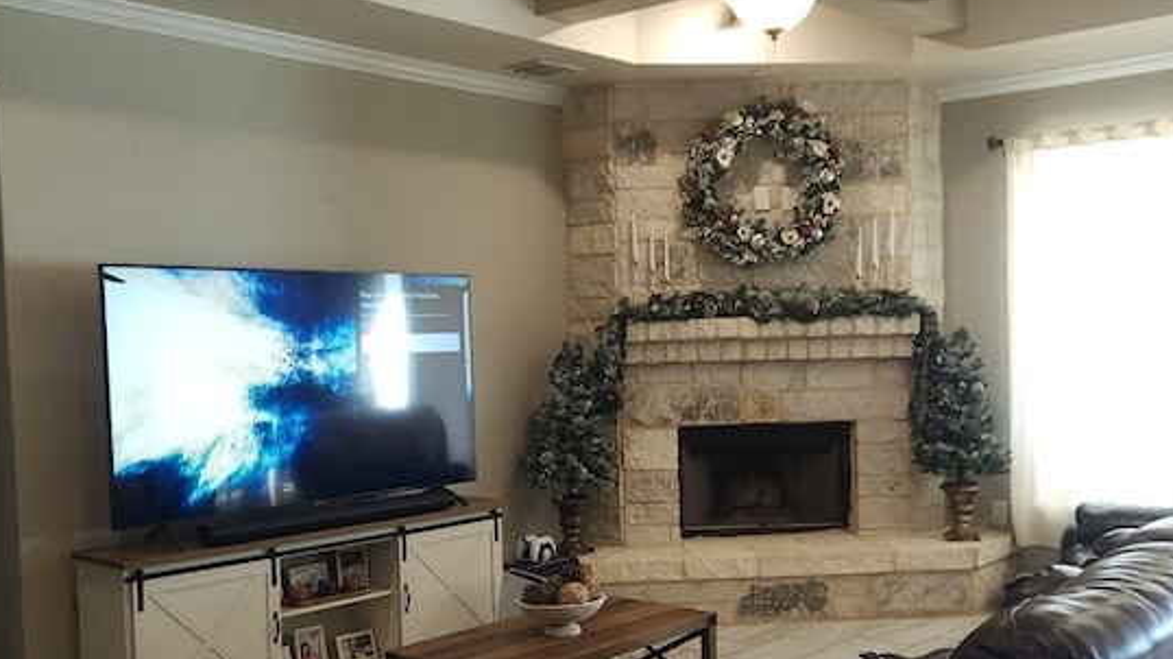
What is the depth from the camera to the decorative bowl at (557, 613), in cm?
403.9
